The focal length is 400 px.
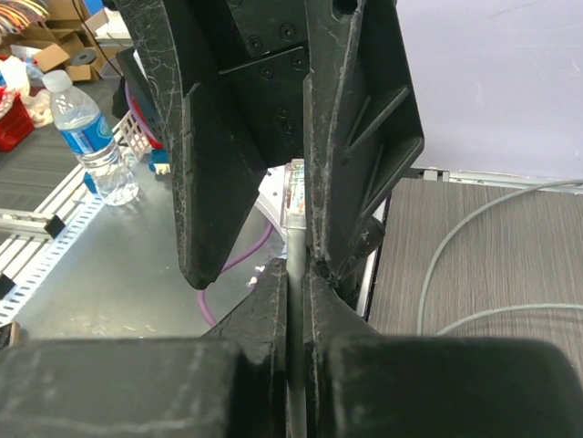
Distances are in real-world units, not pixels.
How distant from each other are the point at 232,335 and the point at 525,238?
538 mm

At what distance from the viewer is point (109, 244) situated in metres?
0.618

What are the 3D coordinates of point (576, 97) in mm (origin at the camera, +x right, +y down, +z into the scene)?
(401, -171, 536)

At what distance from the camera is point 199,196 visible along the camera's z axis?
0.138m

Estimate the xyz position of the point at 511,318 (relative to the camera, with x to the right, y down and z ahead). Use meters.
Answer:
(0.253, 0.115, 0.439)

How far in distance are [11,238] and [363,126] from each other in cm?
71.9

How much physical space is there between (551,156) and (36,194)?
2.376m

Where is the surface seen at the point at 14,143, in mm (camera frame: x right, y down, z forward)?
(-1750, -475, 2538)

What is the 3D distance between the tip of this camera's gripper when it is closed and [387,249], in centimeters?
40.5

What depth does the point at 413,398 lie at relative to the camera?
0.031 m

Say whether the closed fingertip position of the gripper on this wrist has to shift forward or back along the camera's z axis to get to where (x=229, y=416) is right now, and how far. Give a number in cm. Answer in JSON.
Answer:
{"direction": "back", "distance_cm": 11.4}

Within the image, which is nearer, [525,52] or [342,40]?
[342,40]

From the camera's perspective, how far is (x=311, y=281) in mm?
116

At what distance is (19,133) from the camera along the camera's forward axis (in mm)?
2576

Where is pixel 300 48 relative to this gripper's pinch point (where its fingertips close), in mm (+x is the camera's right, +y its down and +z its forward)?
(1, -86, 4)

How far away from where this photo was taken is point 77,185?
2.396 feet

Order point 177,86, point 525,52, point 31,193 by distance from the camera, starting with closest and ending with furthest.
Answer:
1. point 177,86
2. point 525,52
3. point 31,193

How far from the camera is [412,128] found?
0.505 ft

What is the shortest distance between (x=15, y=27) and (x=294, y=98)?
378.6 centimetres

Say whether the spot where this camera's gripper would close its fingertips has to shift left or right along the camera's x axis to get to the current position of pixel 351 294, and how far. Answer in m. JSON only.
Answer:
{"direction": "right", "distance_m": 0.070}

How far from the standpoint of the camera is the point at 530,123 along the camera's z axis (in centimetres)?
58.3

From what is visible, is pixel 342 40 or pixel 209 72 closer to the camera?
pixel 342 40

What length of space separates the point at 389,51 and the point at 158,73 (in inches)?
3.27

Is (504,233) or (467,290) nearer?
(467,290)

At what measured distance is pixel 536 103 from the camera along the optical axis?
0.558 m

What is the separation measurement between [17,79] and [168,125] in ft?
10.640

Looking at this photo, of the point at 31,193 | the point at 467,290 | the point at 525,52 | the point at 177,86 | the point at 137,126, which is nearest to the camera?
the point at 177,86
